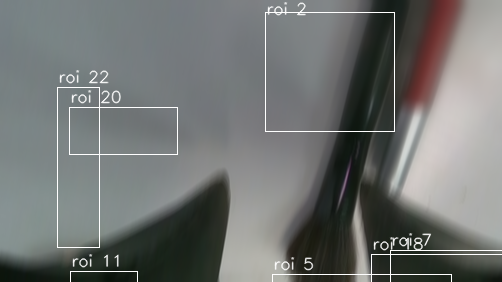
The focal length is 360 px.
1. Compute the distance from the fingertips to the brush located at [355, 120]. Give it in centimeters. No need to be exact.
About 4 centimeters.
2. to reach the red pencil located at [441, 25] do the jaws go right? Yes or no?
Yes.
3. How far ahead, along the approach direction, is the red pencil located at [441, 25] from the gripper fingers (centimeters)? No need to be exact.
About 3 centimeters.
